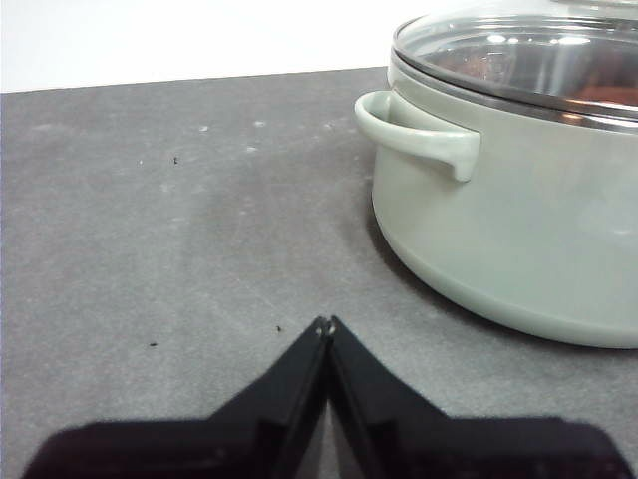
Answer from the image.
**Question:** Compute the depth of the pot at column 518, row 221 in camera coordinates. No need to be exact.
**Answer:** About 21 cm.

**Question:** What is the depth value of the spot at pixel column 335, row 242? No need to be exact.
**Answer:** About 34 cm from the camera.

**Question:** Distance of the spot at pixel column 63, row 214 from the lens? No need to be exact.
**Answer:** Maybe 38 cm.

**Question:** Quick one: depth of the spot at pixel column 590, row 344? No need to be exact.
**Answer:** The camera is 24 cm from the spot at pixel column 590, row 344.

**Question:** How big is the depth gap between the spot at pixel column 136, row 345 and the spot at pixel column 438, row 453? No need to be exact.
**Answer:** The spot at pixel column 136, row 345 is 21 cm farther back.

**Question:** For this image, is the spot at pixel column 432, row 278 less than 10 cm away from the camera? Yes or no?
**Answer:** No.

**Question:** Report the depth value at the spot at pixel column 118, row 277. No need to be exact.
**Answer:** I'd say 31 cm.

